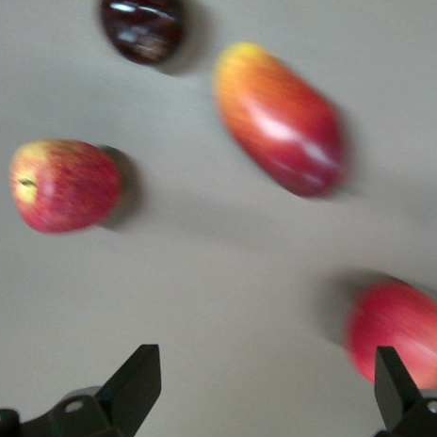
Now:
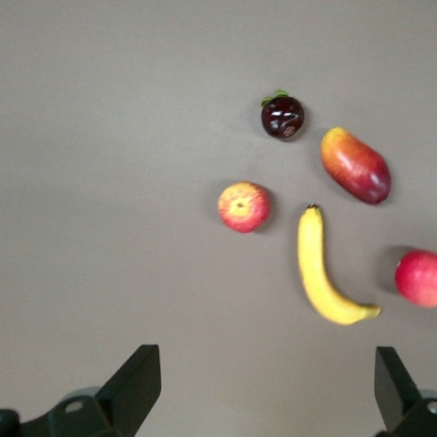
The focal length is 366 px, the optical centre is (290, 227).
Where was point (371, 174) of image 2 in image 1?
[307, 142]
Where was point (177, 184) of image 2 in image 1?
out of view
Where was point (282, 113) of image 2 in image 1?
[135, 8]
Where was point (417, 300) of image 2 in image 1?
hidden
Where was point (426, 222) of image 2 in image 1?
[414, 233]
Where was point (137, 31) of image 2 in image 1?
out of view
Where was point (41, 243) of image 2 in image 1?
out of view
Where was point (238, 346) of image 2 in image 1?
hidden
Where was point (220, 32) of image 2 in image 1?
out of view
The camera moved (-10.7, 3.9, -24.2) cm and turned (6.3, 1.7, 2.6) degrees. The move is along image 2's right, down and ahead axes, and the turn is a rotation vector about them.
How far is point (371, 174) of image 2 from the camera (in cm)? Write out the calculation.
In image 1: (307, 142)
Lens distortion: small
With the camera's turn undone = (307, 142) rotated by (-6.3, -1.7, -2.6) degrees = (293, 183)
Shift in x = 293 - 371 = -78 px
Pixels from centre = 293 - 290 = 3 px
Depth = (focal length * move right - pixels from centre * move ahead) / shift = (366 * (-10.7) - 3 * (-24.2)) / (-78) = (-3916.2 - (-72.6)) / (-78) = -3843.6 / (-78) = 49.3 cm
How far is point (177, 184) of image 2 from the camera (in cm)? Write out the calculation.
In image 1: out of view, so can't triangulate
Estimated depth ~ 57.1 cm
